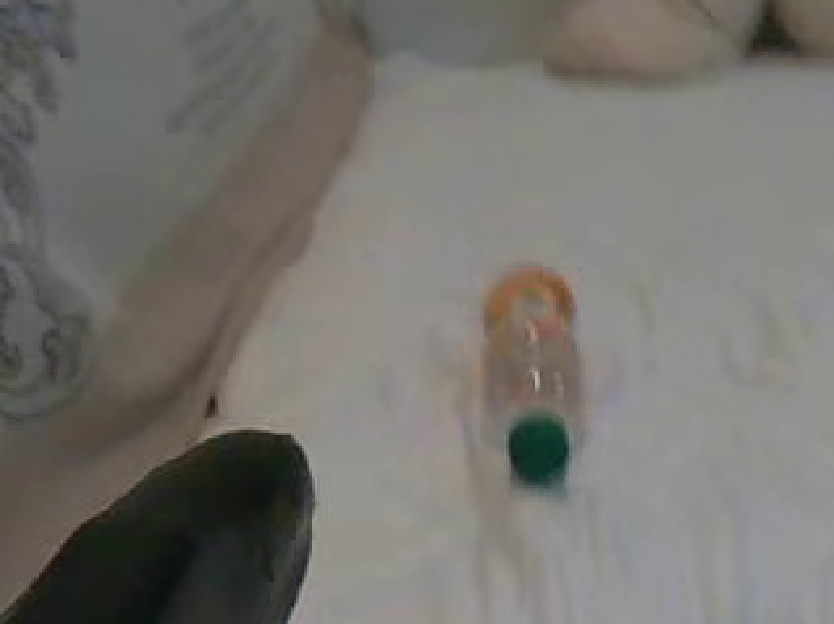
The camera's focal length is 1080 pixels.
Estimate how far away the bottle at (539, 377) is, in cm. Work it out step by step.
Real size: about 5.3 cm
Edge pixels: (483, 377), (580, 377)
Size in the image = 580 - 483 = 97 px
Distance = focal length * real size / size in the image = 1080 * 5.3 / 97 = 59.0 cm
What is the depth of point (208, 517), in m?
0.082
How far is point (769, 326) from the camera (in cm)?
66.7
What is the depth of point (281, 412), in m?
0.602
